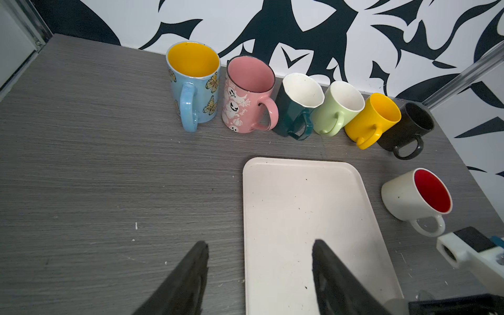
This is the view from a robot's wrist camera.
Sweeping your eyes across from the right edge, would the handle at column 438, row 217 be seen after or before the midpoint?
Before.
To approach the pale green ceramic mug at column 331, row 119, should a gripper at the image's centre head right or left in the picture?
Right.
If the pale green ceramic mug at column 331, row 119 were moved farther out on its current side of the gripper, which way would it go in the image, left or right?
Right.
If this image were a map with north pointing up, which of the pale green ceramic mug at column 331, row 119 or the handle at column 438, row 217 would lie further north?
The pale green ceramic mug.
